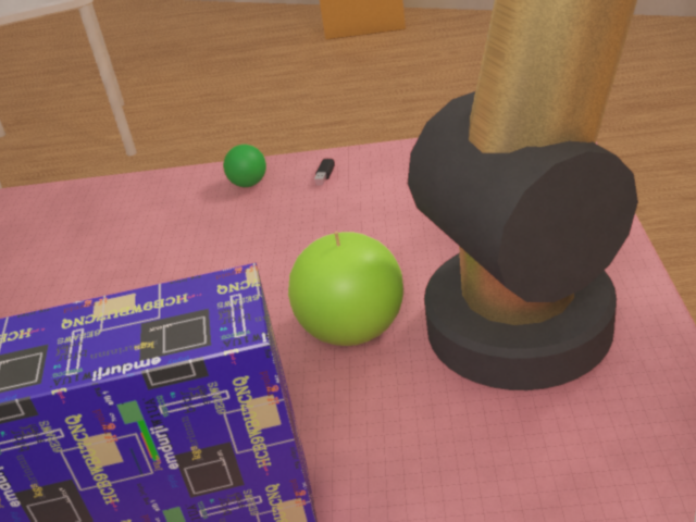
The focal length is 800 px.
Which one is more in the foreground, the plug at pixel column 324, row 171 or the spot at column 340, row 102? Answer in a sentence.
In the comparison between the plug at pixel column 324, row 171 and the spot at column 340, row 102, the closer to the camera is the plug at pixel column 324, row 171.
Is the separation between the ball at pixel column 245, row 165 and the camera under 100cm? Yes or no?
Yes.
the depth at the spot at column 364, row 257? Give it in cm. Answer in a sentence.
By my estimate, the spot at column 364, row 257 is 51.7cm from the camera.
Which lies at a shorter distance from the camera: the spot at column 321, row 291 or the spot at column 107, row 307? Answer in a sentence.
Between the spot at column 107, row 307 and the spot at column 321, row 291, the nearer to the camera turns out to be the spot at column 107, row 307.
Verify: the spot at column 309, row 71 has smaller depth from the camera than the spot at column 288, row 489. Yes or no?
No.
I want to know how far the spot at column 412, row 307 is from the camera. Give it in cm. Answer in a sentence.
The distance from the camera to the spot at column 412, row 307 is 57.8cm.
